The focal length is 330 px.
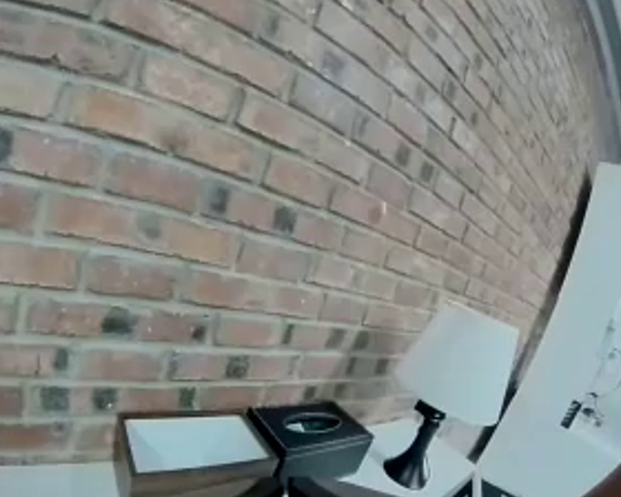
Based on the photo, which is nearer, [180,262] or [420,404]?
[180,262]

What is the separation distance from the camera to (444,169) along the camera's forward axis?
694 millimetres

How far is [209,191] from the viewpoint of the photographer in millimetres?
411

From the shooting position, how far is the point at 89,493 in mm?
311

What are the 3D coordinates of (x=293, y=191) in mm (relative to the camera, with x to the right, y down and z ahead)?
(-23, -82, 487)

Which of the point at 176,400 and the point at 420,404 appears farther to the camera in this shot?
the point at 420,404

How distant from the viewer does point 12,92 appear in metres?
0.257

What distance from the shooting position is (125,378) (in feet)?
1.258

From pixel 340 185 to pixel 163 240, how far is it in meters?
0.284

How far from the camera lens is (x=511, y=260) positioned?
1036 millimetres

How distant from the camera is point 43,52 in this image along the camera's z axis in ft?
0.876

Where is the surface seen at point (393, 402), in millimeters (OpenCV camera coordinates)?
(224, 396, 806)

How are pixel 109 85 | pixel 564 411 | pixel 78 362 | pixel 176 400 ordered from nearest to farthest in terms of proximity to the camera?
1. pixel 109 85
2. pixel 78 362
3. pixel 176 400
4. pixel 564 411

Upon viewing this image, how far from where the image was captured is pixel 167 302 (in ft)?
1.324

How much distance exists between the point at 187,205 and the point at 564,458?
5.692 feet

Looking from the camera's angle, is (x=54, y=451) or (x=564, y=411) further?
(x=564, y=411)

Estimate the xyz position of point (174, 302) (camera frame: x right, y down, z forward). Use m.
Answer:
(-0.177, 0.068, 0.409)

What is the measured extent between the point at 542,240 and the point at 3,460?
1627mm

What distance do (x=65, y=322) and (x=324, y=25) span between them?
525 mm

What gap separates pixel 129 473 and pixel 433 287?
2.335ft

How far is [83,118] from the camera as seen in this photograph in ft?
1.008

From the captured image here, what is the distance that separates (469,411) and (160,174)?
0.577 metres

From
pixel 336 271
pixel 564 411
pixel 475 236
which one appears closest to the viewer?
pixel 336 271
